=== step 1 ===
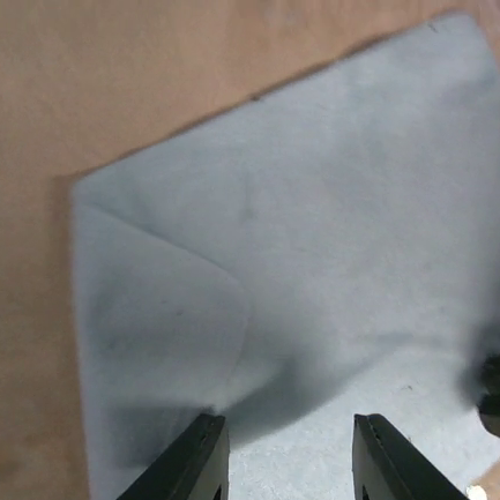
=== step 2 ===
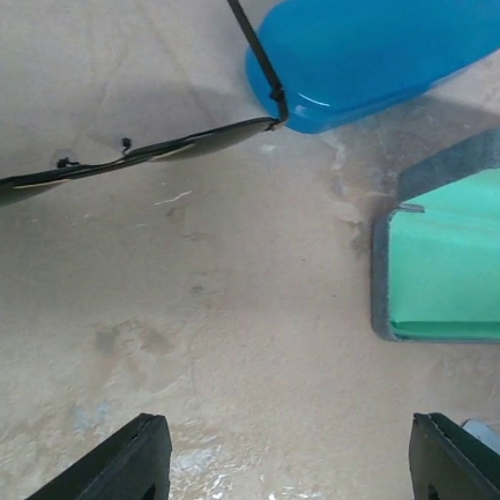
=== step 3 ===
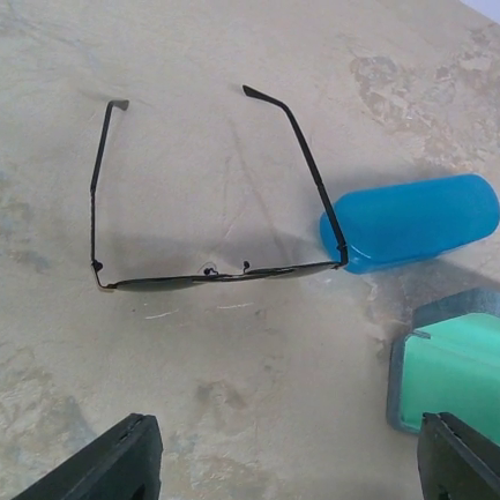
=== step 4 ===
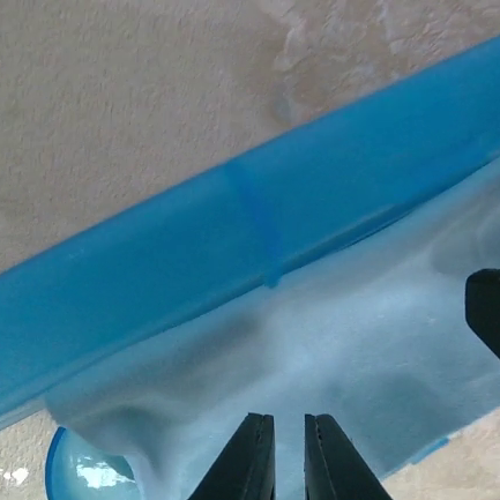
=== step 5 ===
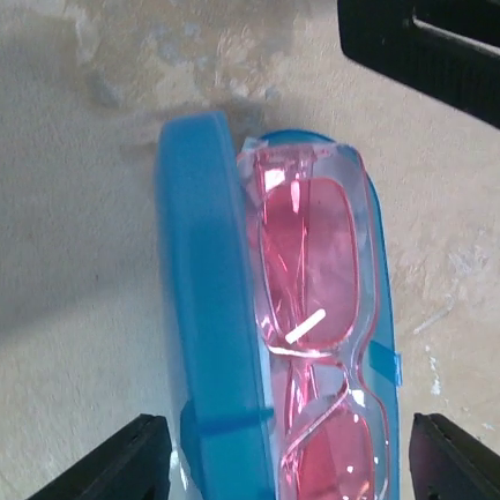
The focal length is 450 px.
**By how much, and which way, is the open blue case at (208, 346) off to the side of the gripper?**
1.7 cm left

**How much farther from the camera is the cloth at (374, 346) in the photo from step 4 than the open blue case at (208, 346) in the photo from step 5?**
2.8 cm

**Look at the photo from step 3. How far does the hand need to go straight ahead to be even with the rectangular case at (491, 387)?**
20.4 cm

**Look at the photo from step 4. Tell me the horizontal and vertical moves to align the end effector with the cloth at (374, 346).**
2.3 cm right, then 0.2 cm up

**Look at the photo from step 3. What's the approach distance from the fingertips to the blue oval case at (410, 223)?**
23.4 cm

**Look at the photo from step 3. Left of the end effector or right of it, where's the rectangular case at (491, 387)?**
right

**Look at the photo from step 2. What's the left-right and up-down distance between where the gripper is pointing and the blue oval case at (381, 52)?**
4.2 cm right, then 7.7 cm up

